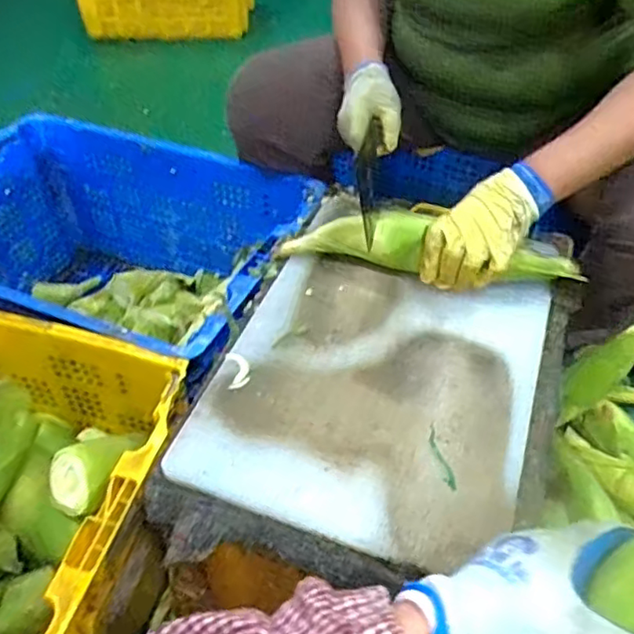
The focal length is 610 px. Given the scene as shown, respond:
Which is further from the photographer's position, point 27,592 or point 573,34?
point 573,34

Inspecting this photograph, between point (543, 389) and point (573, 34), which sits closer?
point (543, 389)

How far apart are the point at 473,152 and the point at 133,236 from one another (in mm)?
704

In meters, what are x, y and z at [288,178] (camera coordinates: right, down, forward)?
(-0.047, -0.227, 0.998)

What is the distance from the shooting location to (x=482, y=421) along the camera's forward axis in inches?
24.27

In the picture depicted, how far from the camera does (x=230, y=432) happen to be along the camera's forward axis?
1.957ft

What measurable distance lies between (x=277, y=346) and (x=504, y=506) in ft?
0.96

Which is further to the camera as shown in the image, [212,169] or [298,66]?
[212,169]

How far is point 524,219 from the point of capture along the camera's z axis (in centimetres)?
69.6

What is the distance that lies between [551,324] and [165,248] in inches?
29.93

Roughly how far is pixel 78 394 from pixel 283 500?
0.39 meters

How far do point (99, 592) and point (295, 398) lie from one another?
0.27 meters

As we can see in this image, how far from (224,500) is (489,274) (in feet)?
1.26

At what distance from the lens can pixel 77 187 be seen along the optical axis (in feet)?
4.22

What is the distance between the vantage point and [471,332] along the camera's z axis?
0.71m

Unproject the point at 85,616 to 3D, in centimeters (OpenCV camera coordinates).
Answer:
(-22.1, 28.5, 58.0)

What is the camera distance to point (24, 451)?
0.66 meters

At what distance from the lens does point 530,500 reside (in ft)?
1.90

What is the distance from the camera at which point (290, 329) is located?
0.72 meters

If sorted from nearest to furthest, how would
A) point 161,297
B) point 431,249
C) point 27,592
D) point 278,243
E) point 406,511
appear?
point 406,511
point 27,592
point 431,249
point 278,243
point 161,297

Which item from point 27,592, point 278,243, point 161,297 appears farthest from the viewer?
point 161,297

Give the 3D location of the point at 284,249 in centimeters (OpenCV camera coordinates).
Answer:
(-4.3, -9.0, 81.0)

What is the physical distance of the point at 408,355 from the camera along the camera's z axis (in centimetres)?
68.8
